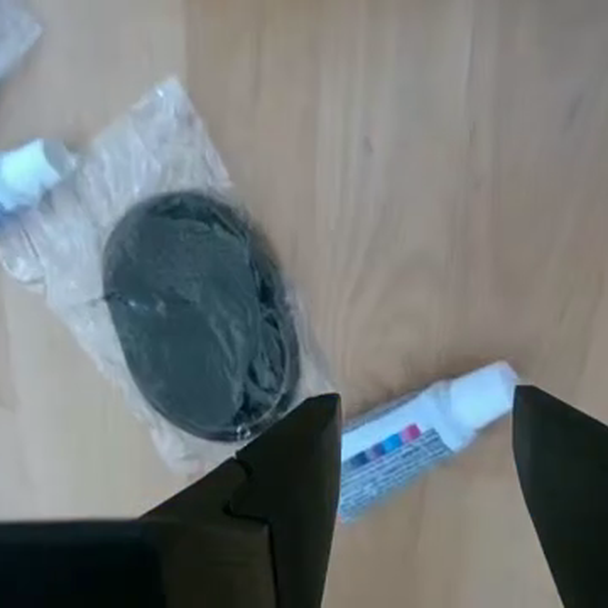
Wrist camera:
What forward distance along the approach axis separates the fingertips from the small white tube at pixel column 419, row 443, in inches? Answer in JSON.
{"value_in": 2.5}
